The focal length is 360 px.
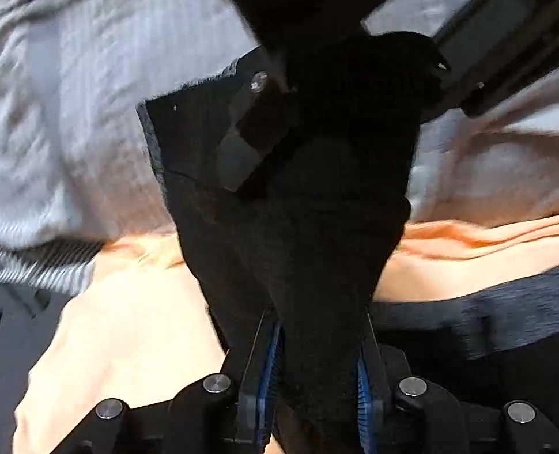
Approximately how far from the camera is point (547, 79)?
216mm

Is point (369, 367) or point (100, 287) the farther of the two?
point (100, 287)

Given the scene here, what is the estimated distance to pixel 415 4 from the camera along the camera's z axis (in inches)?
9.26

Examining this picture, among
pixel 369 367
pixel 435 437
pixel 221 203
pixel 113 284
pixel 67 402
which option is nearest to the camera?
pixel 435 437

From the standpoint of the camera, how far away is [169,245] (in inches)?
14.68

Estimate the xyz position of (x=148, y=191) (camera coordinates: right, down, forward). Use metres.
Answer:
(-0.134, -0.035, 0.346)

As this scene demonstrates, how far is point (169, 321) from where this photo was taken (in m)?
0.33

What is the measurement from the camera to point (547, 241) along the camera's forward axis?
11.99 inches

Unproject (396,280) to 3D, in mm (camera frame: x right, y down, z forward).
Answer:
(110, 51, 325)

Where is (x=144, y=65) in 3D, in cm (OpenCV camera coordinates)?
(-12.8, -14.8, 29.2)

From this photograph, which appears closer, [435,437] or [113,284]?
[435,437]

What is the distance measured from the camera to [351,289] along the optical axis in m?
0.10

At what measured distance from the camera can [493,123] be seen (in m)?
0.26

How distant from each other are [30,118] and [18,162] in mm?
64

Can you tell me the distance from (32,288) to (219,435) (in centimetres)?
45.3

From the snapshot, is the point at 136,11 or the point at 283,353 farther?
the point at 136,11

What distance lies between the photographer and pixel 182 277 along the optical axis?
1.169 feet

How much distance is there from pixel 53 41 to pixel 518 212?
53.7 cm

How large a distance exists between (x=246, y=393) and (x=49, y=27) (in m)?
0.43

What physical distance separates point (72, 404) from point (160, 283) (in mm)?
157

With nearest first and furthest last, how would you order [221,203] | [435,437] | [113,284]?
[435,437] → [221,203] → [113,284]

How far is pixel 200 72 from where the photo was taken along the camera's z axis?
0.938 feet

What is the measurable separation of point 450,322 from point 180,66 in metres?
0.32
